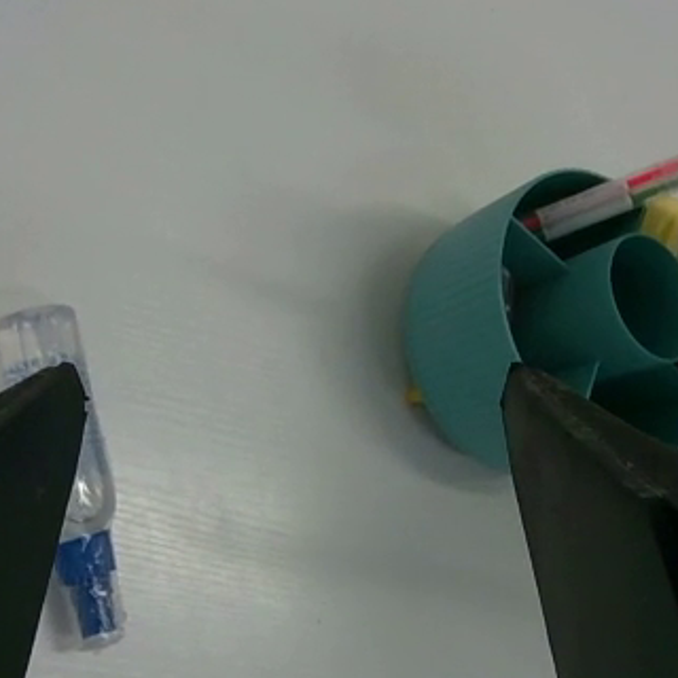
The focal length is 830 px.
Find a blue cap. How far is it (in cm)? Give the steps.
Position in the image: (87, 566)
Opposite edges: (79, 537), (99, 635)
Size in the image = √((99 - 79)² + (635 - 537)²) = 100 px
Physical size ≈ 3.7 cm
Distance from the camera = focal length · physical size / size in the image = 830 · 3.7 / 100 = 30.7 cm
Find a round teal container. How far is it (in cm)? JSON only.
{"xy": [462, 344], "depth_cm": 38.4}
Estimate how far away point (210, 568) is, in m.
0.36
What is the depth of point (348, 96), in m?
0.48
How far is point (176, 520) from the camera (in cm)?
35.6
